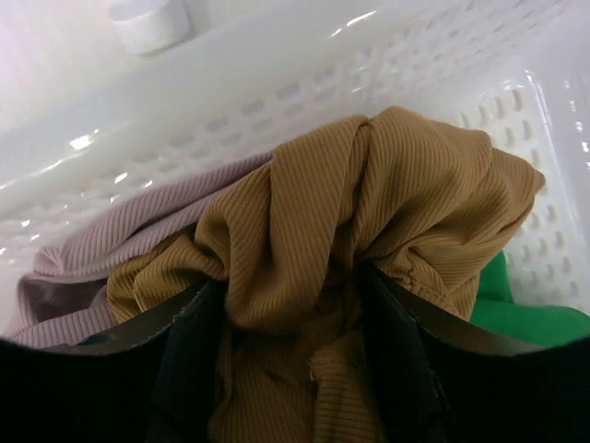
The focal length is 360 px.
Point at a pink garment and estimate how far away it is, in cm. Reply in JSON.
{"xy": [58, 290], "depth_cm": 13.5}
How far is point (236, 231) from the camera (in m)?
0.100
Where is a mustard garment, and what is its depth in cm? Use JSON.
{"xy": [407, 193], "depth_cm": 10.7}
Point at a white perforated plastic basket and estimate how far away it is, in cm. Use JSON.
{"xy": [499, 66], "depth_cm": 16.6}
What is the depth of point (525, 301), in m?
0.201
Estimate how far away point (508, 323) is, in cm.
17.7
